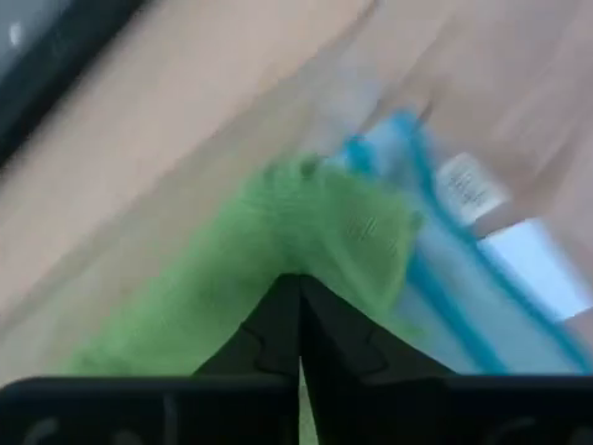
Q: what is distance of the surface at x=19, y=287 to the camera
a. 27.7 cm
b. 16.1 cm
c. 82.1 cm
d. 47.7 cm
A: b
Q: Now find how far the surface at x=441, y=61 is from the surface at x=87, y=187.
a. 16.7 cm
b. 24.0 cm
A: a
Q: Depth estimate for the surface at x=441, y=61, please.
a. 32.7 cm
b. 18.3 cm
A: b
